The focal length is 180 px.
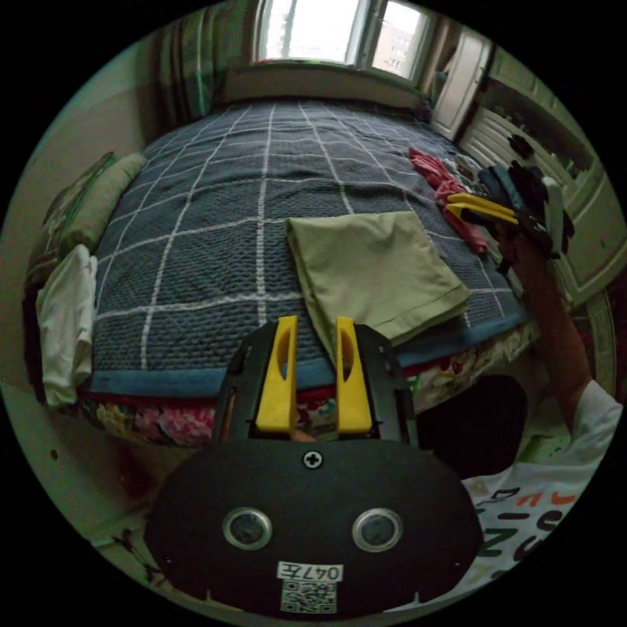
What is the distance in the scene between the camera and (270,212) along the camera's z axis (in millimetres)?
340

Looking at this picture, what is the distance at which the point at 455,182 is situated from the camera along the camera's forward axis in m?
0.411

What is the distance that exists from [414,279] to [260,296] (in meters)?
0.267

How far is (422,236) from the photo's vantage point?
0.344 m

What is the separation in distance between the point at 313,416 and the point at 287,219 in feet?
1.059

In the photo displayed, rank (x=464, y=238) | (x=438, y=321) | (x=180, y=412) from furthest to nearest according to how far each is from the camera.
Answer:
(x=464, y=238), (x=438, y=321), (x=180, y=412)

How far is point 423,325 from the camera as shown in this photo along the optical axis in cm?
27.0

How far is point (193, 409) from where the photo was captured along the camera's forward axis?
0.662 ft

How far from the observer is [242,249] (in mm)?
288

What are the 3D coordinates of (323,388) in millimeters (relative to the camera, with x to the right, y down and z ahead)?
(9, 95, 238)

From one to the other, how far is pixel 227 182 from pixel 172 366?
450 mm

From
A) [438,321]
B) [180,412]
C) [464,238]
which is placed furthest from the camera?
[464,238]

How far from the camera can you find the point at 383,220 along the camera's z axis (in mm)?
336

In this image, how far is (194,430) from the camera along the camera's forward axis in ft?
0.648

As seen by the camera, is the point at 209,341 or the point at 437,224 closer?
the point at 209,341

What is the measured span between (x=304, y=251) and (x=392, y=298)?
166mm

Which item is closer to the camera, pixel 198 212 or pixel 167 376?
pixel 167 376

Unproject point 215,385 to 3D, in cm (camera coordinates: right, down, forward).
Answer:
(-13.6, 8.8, 21.1)

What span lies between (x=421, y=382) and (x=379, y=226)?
300mm

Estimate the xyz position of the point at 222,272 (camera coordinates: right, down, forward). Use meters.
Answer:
(-0.156, -0.077, 0.273)

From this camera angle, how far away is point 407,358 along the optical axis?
265mm

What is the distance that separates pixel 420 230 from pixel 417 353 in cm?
27.8
